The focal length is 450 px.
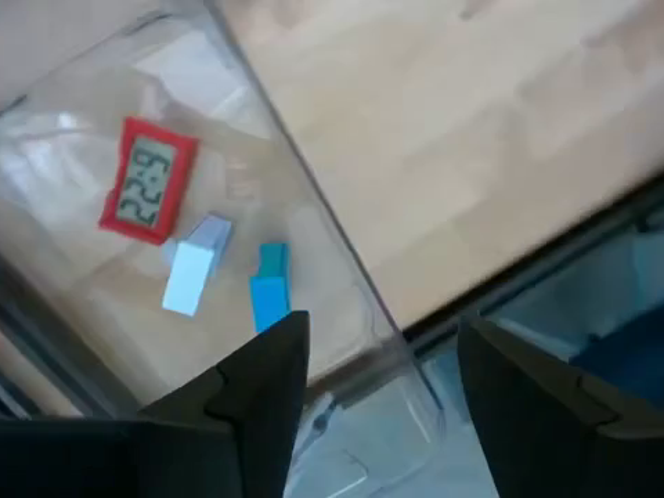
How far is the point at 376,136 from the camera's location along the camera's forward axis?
261 mm

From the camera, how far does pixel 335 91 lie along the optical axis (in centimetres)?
25.3

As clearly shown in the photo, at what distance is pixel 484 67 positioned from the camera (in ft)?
0.837

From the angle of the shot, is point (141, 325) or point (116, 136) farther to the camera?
point (141, 325)

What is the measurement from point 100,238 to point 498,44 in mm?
256

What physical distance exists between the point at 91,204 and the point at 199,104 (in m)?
0.085

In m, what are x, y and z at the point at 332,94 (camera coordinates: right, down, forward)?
(0.000, -0.087, 0.253)

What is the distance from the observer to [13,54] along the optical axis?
0.772 feet

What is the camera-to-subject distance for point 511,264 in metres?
0.291

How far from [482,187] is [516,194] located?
0.077 feet

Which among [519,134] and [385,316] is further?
[385,316]

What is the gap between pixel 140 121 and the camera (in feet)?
0.767

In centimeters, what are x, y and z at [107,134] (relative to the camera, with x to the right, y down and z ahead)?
(-12.4, -6.3, 25.0)

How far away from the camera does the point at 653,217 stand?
283 mm

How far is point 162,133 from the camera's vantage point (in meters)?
0.237

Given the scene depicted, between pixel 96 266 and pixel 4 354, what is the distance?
78 mm

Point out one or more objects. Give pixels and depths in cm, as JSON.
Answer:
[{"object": "pale blue block", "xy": [194, 263], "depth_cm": 20.8}]
